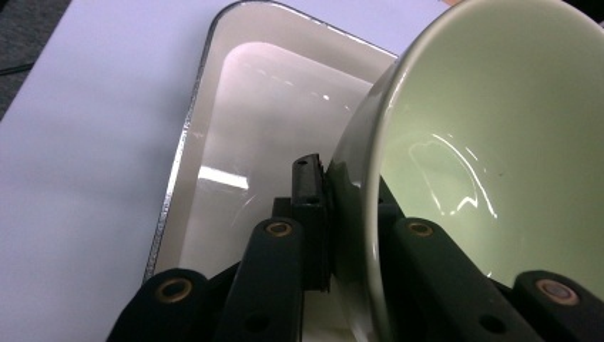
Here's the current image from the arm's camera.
Which one's nearer, point 466,180 or point 101,207?
point 101,207
Please tell me the depth of point 574,111 as seen from the camera.
5.1 in
closer to camera: point 543,124 or point 20,224?
point 20,224
Tell me the distance from the viewpoint to point 482,74.
5.0 in
